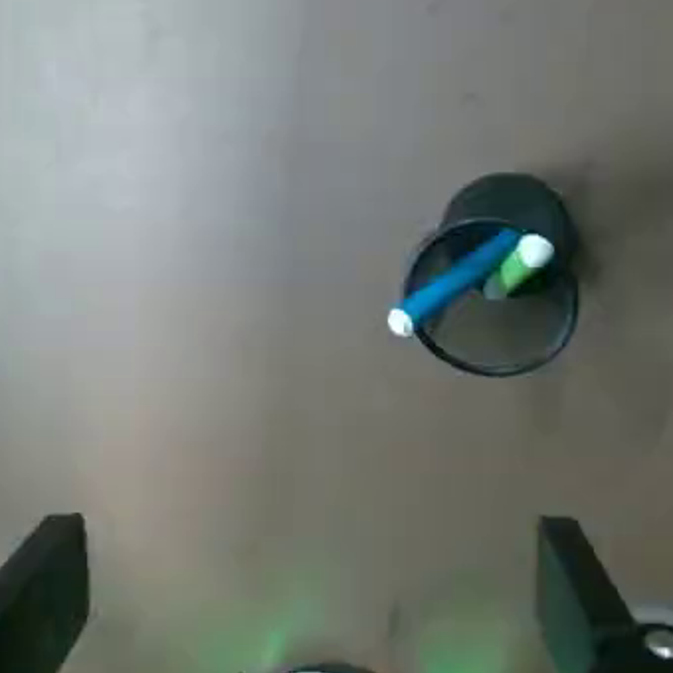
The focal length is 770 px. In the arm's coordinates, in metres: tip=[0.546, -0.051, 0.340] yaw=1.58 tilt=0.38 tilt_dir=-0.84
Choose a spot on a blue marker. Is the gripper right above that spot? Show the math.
Blue marker: pixel (485, 260)
Spot straight below the gripper: (506, 153)
Offset right in the image ~ 0.003 m
Offset up in the image ~ -0.031 m
Image right, in the arm's axes = (cos(yaw), sin(yaw)) = (cos(1.58), sin(1.58)) = (-0.009, 1.000)
Image up, in the arm's axes = (-sin(yaw), cos(yaw)) = (-1.000, -0.009)
Move = offset right * image right + offset up * image up = 0.003 * (-0.009, 1.000) + (-0.031) * (-1.000, -0.009) = (0.031, 0.003) m
New position = tip + move = (0.546, -0.051) + (0.031, 0.003) = (0.577, -0.048) m
Length of the move = sqrt(0.031**2 + 0.003**2) = 0.031 m
Lined up (within 0.02 m)? 0.031 >= 0.02, so no
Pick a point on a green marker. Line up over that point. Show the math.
Green marker: pixel (535, 250)
Spot straight below the gripper: (506, 153)
Offset right in the image ~ 0.027 m
Offset up in the image ~ -0.019 m
Image right, in the arm's axes = (cos(yaw), sin(yaw)) = (cos(1.58), sin(1.58)) = (-0.009, 1.000)
Image up, in the arm's axes = (-sin(yaw), cos(yaw)) = (-1.000, -0.009)
Move = offset right * image right + offset up * image up = 0.027 * (-0.009, 1.000) + (-0.019) * (-1.000, -0.009) = (0.019, 0.027) m
New position = tip + move = (0.546, -0.051) + (0.019, 0.027) = (0.565, -0.024) m
Length of the move = sqrt(0.019**2 + 0.027**2) = 0.033 m
Lined up before the move (within 0.02 m)? 0.033 >= 0.02, so no
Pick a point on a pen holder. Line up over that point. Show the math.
Pen holder: pixel (511, 341)
Spot straight below the gripper: (506, 153)
Offset right in the image ~ 0.013 m
Offset up in the image ~ -0.101 m
Image right, in the arm's axes = (cos(yaw), sin(yaw)) = (cos(1.58), sin(1.58)) = (-0.009, 1.000)
Image up, in the arm's axes = (-sin(yaw), cos(yaw)) = (-1.000, -0.009)
Move = offset right * image right + offset up * image up = 0.013 * (-0.009, 1.000) + (-0.101) * (-1.000, -0.009) = (0.101, 0.014) m
New position = tip + move = (0.546, -0.051) + (0.101, 0.014) = (0.647, -0.037) m
Length of the move = sqrt(0.101**2 + 0.014**2) = 0.102 m
Lined up before the move (within 0.02 m)? 0.102 >= 0.02, so no
